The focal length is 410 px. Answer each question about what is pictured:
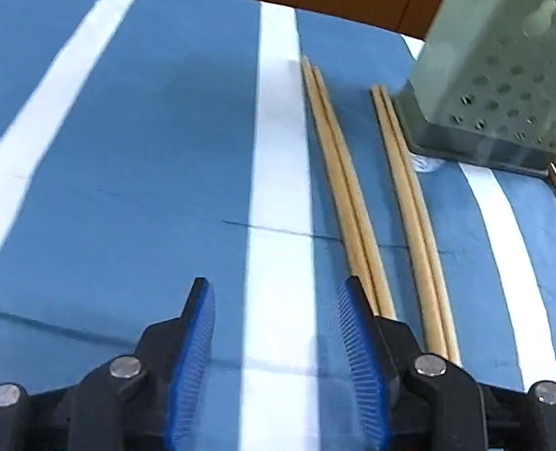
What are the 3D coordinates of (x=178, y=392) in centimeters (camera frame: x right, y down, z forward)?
(-2.0, 3.4, 7.7)

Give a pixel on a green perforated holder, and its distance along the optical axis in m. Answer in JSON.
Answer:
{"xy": [527, 81], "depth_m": 0.195}

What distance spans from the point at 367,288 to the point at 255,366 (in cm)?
5.9

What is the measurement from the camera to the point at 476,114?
0.717 ft

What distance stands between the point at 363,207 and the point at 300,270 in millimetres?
48

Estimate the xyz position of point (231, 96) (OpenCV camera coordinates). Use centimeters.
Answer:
(-2.8, -7.5, 23.2)

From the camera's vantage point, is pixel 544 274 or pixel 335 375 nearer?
pixel 335 375

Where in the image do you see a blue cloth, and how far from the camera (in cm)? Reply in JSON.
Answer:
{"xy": [65, 181], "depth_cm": 17.2}

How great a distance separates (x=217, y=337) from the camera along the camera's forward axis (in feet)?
0.49

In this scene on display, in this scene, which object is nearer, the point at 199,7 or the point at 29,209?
the point at 29,209

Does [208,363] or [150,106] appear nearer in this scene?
[208,363]

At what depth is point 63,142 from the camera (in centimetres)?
18.5

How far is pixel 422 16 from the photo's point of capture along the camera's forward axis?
1309 millimetres

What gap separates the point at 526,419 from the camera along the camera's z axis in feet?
0.22

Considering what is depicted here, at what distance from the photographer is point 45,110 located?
19.4cm

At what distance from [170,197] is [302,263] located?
0.216ft

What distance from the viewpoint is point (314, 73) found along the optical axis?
261 millimetres

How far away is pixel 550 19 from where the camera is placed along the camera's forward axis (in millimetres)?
157

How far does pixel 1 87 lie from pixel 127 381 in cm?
21.4
